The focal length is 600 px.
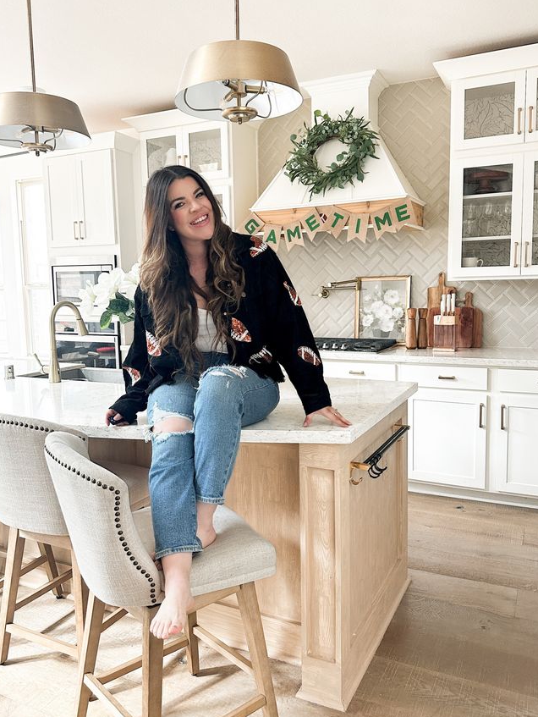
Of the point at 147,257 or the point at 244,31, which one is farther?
the point at 244,31

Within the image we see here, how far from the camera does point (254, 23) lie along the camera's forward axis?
307 cm

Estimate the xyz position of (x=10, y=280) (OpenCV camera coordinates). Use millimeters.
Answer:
(-2466, -744, 5666)

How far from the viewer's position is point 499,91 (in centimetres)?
342

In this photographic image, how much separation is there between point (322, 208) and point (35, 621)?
2779 mm

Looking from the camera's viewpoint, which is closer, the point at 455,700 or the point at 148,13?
the point at 455,700

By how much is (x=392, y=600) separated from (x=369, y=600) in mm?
326

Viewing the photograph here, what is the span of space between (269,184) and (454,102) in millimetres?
1452

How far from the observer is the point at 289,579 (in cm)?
200

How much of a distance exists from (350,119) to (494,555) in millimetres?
2679

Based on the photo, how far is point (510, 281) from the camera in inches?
150

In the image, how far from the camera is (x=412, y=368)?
3587mm

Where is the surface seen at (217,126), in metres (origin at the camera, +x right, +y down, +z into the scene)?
(-0.36, -1.65, 4.22)

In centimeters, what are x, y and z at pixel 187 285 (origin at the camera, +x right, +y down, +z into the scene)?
(-25, -23, 185)

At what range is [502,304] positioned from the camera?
12.7ft

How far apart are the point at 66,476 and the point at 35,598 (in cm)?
113

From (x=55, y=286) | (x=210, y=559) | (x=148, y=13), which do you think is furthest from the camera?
(x=55, y=286)

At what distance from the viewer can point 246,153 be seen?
438 centimetres

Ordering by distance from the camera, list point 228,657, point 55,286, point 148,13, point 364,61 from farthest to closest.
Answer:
1. point 55,286
2. point 364,61
3. point 148,13
4. point 228,657

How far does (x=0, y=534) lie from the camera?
2741 mm

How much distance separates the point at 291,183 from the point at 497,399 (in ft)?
6.17

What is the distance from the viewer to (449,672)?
1987 millimetres

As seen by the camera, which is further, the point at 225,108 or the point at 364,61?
the point at 364,61
